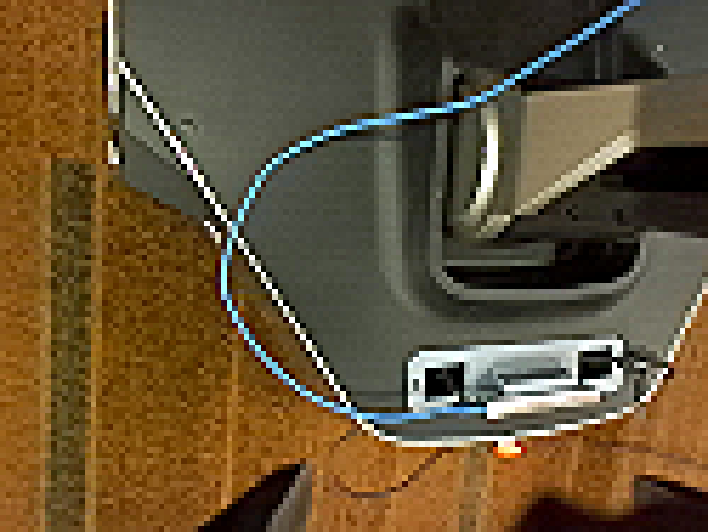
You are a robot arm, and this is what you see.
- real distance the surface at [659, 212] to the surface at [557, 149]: 6.9 cm.
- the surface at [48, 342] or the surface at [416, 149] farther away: The surface at [48, 342].
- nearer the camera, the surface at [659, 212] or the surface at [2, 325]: The surface at [659, 212].
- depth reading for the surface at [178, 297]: 69.3 cm.
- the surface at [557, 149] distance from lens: 29.6 cm.
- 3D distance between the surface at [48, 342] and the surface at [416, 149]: 54.2 cm.
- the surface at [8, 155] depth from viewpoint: 61.3 cm.
